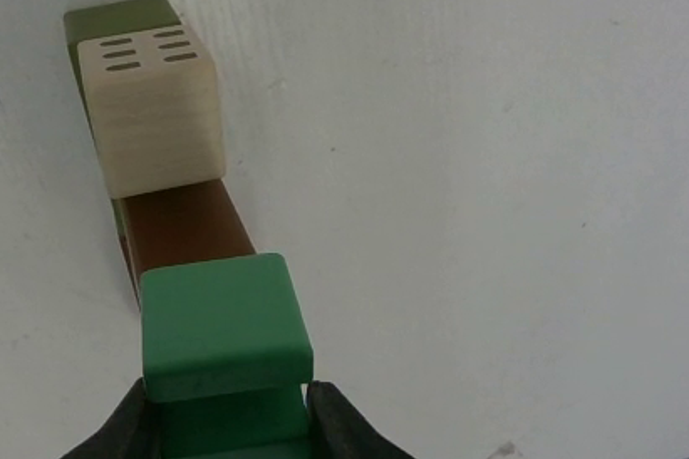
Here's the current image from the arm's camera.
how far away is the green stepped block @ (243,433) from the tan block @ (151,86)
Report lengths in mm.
74 mm
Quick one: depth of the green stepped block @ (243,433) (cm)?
12.8 cm
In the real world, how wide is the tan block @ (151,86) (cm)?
2.8 cm
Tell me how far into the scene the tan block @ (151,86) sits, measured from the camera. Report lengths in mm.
139 mm
